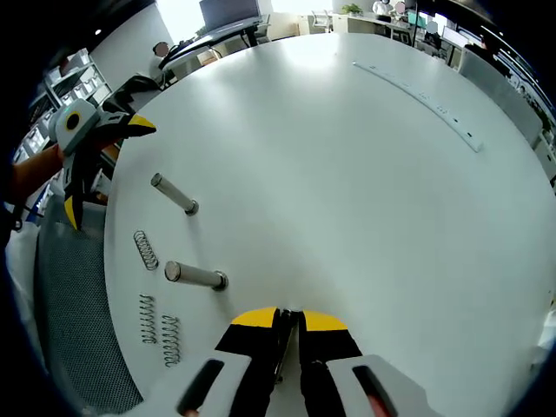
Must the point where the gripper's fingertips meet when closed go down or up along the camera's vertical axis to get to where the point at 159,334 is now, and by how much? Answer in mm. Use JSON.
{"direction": "down", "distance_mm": 51}

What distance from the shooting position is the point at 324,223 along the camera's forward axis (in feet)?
0.474

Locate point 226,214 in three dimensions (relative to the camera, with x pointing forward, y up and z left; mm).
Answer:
(162, 7, 56)

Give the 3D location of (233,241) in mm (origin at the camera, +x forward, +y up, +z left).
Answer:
(151, -17, 46)

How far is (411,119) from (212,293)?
1.009 feet

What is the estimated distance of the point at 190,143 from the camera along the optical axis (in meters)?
0.218

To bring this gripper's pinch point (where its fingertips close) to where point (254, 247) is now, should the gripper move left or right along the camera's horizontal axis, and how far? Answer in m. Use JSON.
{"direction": "left", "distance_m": 0.031}

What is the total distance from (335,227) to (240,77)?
369 millimetres

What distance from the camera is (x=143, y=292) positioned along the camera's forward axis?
0.144 meters

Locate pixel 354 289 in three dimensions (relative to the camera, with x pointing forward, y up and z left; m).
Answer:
(0.122, -0.050, -0.049)

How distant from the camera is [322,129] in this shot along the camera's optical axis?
18.7 cm

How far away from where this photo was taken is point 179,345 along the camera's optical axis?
11.9 cm

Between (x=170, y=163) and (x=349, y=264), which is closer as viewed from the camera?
(x=349, y=264)

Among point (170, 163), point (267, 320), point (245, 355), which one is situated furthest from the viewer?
point (170, 163)

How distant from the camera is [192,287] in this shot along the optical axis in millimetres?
140

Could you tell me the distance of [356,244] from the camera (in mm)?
134

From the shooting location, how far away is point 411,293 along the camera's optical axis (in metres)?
0.112

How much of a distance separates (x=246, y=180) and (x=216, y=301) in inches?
4.50

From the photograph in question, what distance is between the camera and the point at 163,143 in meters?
0.239

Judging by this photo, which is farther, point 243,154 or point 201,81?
point 201,81

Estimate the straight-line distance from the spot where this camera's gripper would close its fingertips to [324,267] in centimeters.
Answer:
3.7

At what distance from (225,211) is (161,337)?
0.485ft

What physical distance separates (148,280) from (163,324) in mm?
51

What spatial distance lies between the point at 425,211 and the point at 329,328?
132mm

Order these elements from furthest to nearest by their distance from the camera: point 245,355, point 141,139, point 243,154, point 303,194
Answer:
point 141,139 → point 243,154 → point 303,194 → point 245,355

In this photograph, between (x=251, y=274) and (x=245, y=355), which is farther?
(x=251, y=274)

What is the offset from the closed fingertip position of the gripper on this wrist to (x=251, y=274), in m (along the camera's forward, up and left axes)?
(0.013, 0.020, 0.032)
